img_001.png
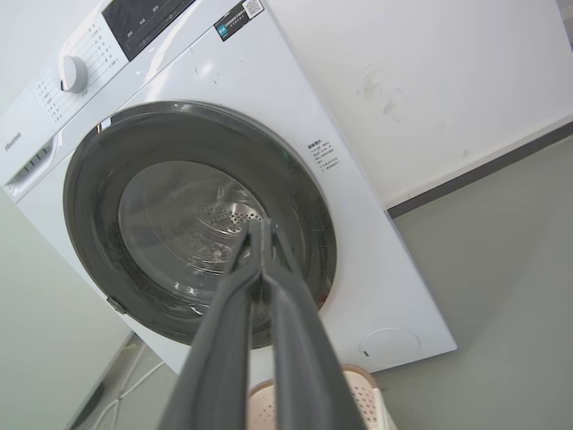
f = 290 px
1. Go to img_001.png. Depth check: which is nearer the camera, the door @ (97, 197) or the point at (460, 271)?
door @ (97, 197)
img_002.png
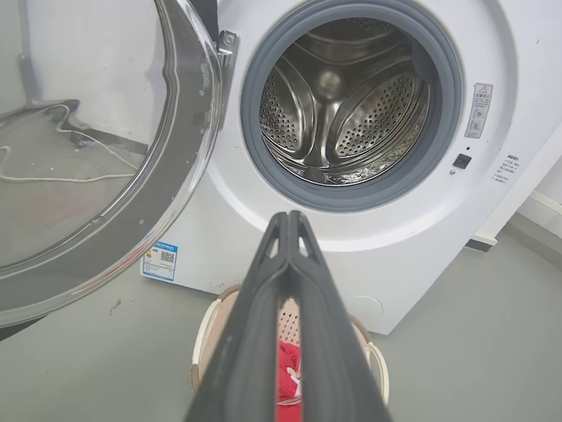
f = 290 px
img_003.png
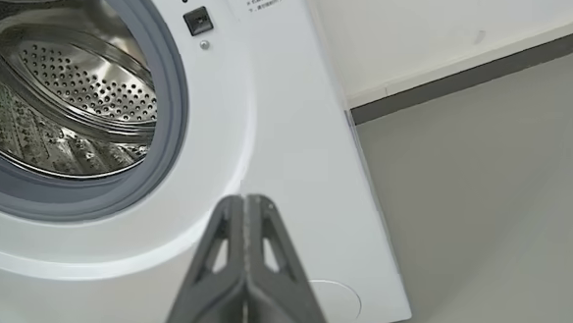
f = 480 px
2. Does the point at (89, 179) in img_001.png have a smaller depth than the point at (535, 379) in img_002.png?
Yes.
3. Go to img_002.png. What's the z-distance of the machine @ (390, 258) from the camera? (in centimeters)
56.8
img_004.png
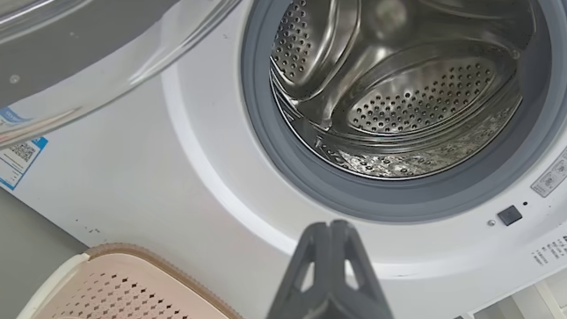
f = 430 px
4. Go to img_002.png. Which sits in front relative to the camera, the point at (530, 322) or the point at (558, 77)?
point at (558, 77)
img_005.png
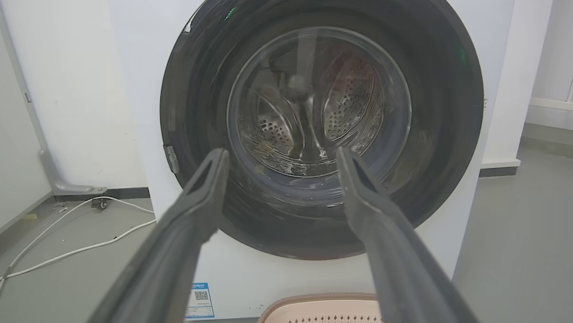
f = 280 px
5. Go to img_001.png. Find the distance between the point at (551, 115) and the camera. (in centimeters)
93.9
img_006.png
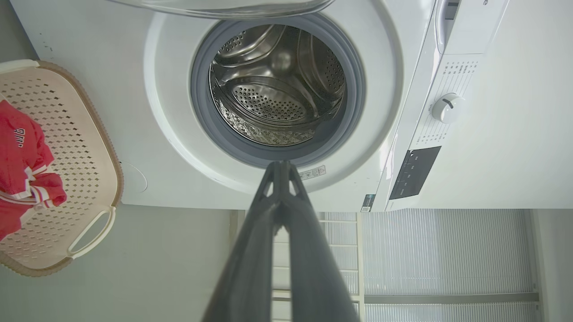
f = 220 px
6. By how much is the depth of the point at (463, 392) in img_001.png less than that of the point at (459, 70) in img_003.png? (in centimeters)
51.5
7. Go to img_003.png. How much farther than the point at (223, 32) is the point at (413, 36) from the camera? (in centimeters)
59.5
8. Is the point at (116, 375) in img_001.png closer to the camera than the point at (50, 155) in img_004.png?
No.
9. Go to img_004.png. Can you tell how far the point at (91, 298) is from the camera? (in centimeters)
53.9
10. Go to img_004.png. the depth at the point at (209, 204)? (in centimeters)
53.9
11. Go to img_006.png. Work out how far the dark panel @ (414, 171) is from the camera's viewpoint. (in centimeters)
52.6
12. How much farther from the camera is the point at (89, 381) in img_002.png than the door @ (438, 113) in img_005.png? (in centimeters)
7.6
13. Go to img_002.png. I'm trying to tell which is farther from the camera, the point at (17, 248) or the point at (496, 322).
point at (496, 322)
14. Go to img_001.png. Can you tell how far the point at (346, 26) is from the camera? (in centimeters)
87.4
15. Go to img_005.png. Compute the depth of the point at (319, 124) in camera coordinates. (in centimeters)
50.5
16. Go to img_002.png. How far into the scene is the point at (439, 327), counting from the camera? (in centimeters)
82.1
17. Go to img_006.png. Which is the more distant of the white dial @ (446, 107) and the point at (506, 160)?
point at (506, 160)
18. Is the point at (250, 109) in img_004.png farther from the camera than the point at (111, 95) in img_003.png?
No.
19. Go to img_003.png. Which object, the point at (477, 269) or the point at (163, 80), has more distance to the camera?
point at (477, 269)
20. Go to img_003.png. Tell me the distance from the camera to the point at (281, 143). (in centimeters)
50.0
